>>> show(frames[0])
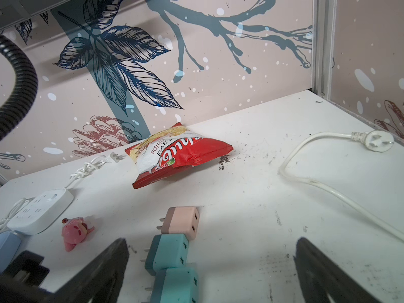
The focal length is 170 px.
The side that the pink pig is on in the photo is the left.
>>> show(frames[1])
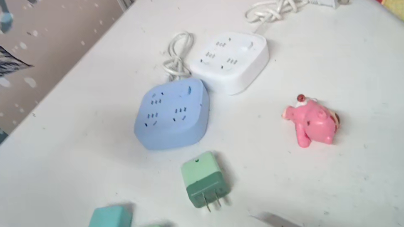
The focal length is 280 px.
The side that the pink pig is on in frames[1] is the right.
